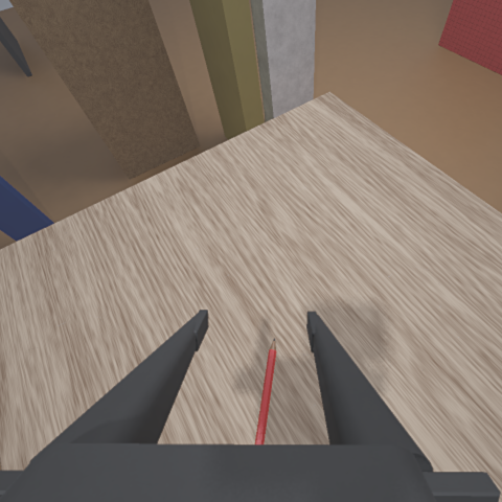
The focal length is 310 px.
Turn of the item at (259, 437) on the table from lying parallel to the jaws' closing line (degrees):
83
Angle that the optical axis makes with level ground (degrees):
57
